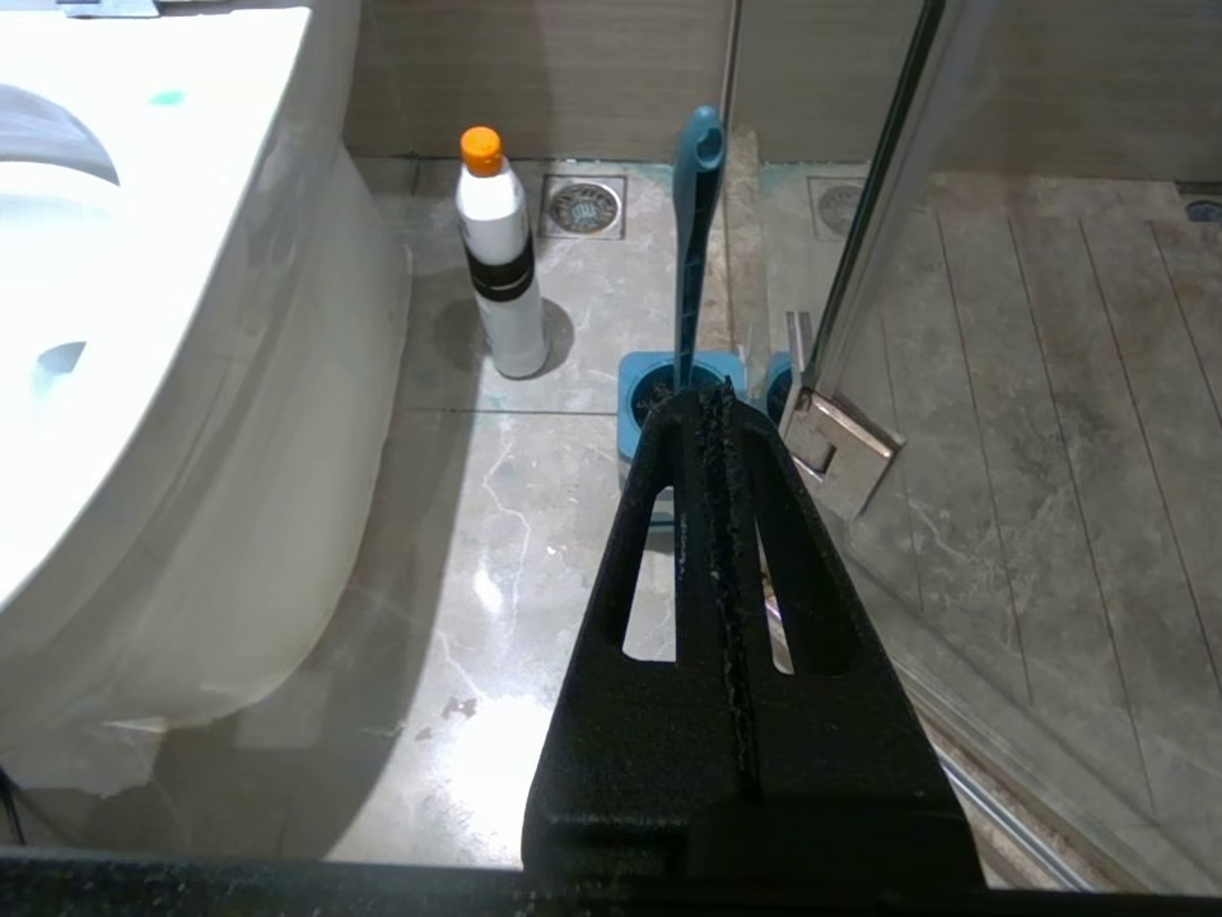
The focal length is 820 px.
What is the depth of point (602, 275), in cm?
86.4
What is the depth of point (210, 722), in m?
0.625
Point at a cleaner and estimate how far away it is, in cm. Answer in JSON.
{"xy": [495, 224], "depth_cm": 63.5}
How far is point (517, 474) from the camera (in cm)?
75.0
